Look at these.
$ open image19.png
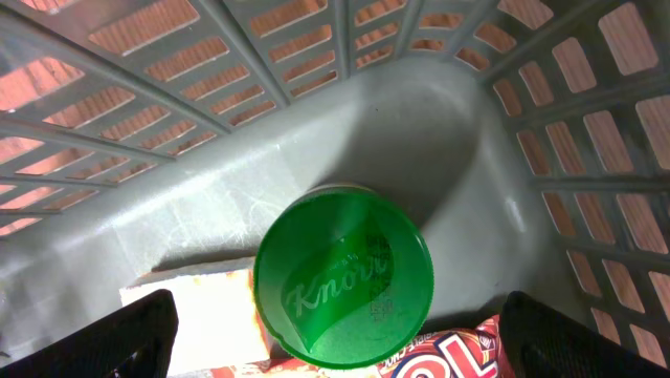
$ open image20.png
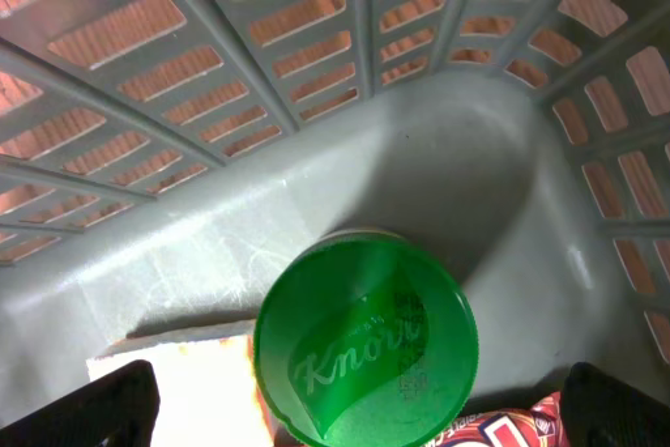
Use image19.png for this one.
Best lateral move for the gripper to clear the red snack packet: left.
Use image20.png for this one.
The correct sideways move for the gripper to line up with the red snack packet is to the right.
